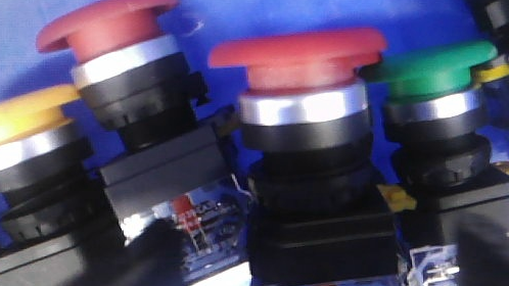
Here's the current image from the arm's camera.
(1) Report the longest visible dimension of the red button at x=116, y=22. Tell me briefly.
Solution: Roughly 37 millimeters at its longest.
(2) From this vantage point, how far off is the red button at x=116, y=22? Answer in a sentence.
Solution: That's 127 millimeters.
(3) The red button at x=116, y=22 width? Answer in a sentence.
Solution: I'd estimate 13 millimeters.
